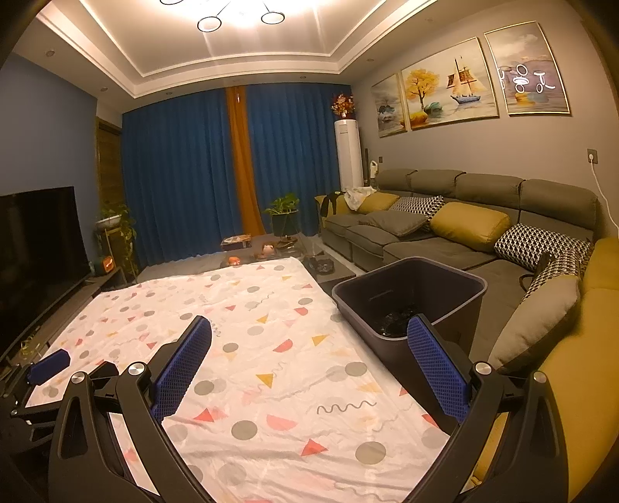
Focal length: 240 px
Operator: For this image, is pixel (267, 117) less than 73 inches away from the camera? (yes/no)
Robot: no
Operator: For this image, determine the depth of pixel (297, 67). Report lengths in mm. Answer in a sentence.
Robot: The range from the camera to pixel (297, 67) is 2604 millimeters.
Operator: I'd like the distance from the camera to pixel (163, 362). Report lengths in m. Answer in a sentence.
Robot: Measured from the camera, pixel (163, 362) is 0.064 meters away.
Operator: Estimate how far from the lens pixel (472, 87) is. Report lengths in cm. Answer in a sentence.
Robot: Along the camera's viewing axis, pixel (472, 87) is 133.5 centimeters out.
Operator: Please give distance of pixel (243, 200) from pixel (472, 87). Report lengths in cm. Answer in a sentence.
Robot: The 3D distance between pixel (243, 200) and pixel (472, 87) comes to 312.1 centimeters.
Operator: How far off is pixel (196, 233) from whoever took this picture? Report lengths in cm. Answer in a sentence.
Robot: Pixel (196, 233) lies at roughly 318.2 centimeters from the camera.
